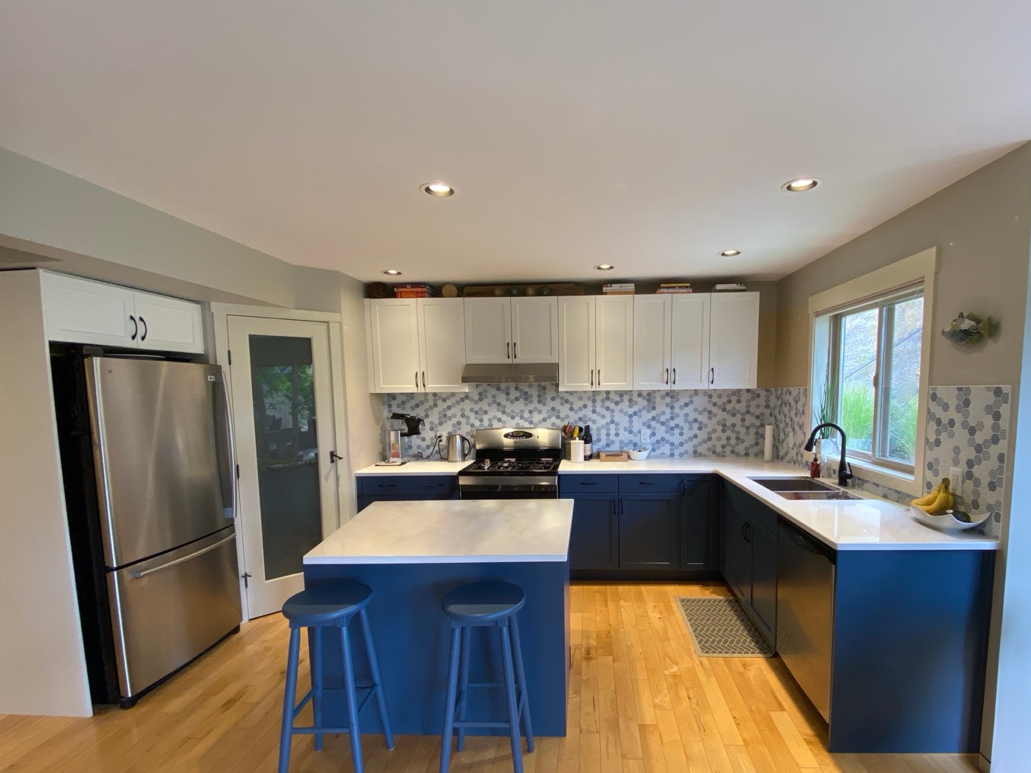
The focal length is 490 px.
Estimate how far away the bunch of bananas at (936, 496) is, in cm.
199.2
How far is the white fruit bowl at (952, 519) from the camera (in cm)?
189.7
